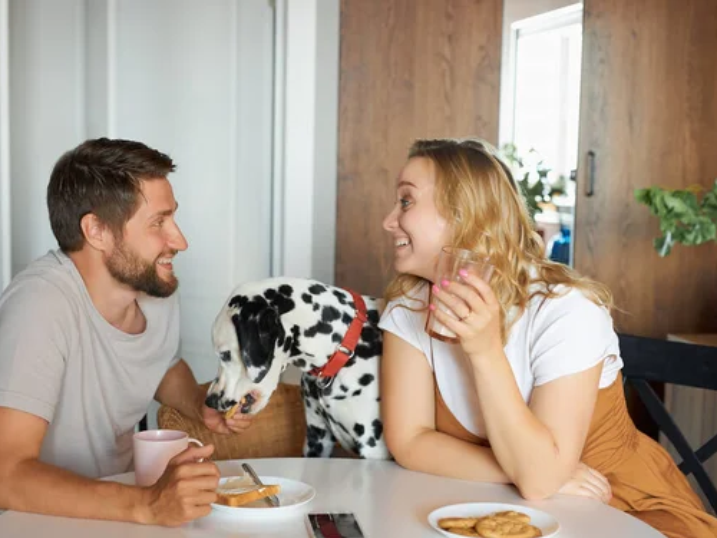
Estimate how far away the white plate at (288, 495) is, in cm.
152.0
